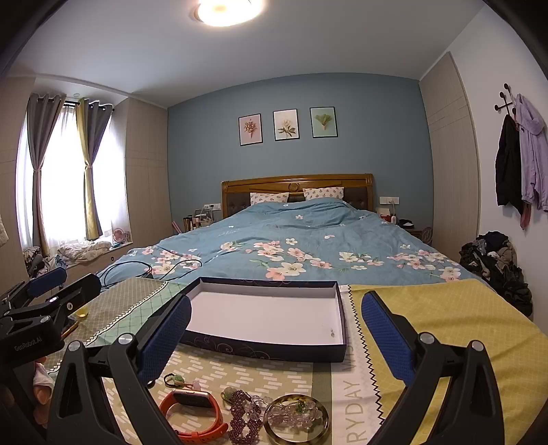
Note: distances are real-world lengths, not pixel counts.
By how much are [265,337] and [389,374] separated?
7.38 inches

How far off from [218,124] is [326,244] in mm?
2319

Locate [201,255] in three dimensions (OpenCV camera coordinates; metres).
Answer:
(-0.398, 0.097, 1.080)

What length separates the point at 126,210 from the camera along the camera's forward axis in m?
2.094

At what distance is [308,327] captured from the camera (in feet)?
1.012

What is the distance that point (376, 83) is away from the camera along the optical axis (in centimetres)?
190.0

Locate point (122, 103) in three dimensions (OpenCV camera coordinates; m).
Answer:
(-2.043, -1.783, 1.807)

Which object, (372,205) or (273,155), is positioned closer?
(372,205)

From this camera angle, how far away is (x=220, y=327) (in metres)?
0.319

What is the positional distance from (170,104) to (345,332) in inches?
140.10

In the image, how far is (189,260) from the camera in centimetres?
100.9

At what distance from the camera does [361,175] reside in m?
2.186

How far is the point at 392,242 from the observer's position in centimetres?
102.9

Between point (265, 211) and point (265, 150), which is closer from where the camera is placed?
point (265, 211)

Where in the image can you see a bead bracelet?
(245, 416)

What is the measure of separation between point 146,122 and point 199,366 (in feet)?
10.287

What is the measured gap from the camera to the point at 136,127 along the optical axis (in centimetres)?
203.6
